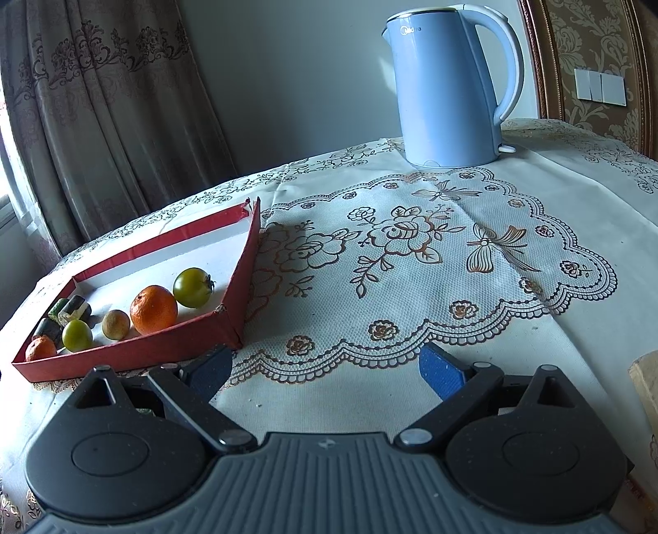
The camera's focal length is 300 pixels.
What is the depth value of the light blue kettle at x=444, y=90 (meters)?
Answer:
0.324 m
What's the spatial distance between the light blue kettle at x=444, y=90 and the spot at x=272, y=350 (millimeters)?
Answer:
366 mm
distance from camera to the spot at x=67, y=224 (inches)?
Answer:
26.0 in
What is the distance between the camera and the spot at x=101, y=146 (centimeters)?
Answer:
72.6 cm
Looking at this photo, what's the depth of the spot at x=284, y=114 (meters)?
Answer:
1.058 m
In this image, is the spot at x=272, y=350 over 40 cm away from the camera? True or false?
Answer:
False
